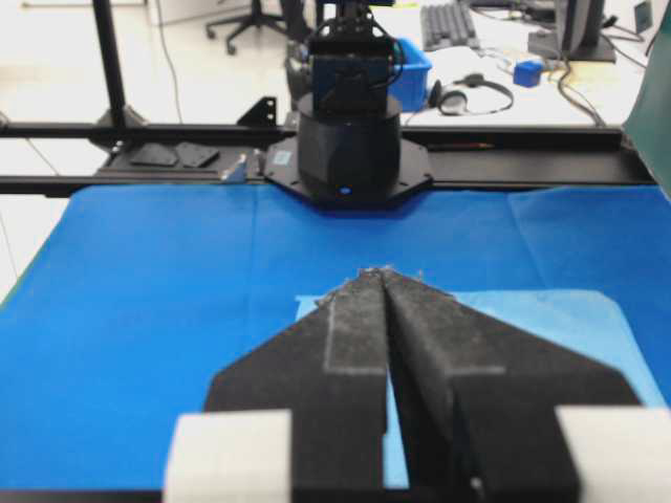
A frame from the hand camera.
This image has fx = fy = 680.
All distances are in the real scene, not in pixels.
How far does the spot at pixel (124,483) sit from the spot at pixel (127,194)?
My estimate is 423 mm.

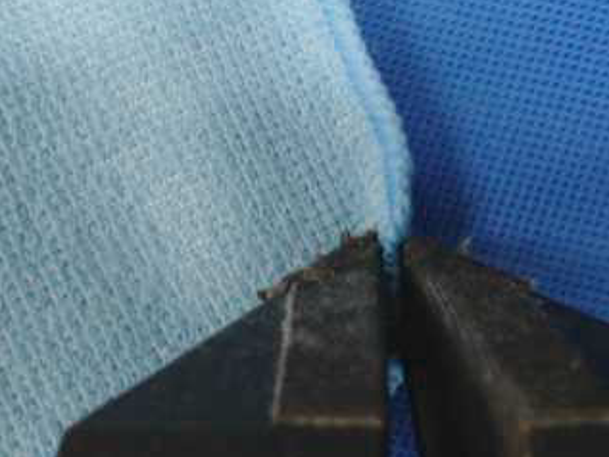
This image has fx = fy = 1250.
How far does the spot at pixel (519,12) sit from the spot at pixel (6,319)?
My estimate is 80 mm.

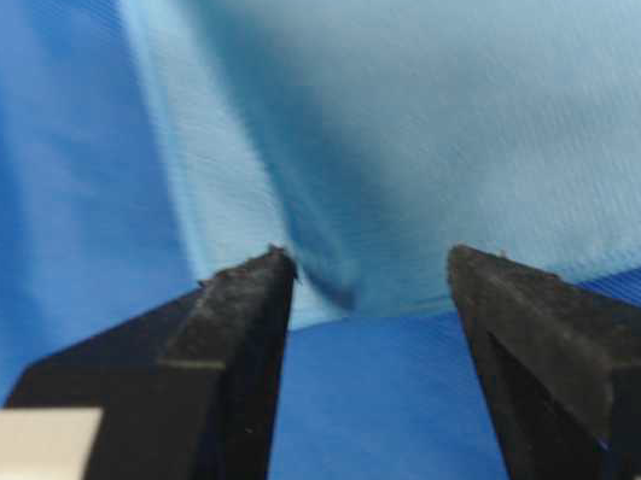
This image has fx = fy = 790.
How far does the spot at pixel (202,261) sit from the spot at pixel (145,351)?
My estimate is 110 mm.

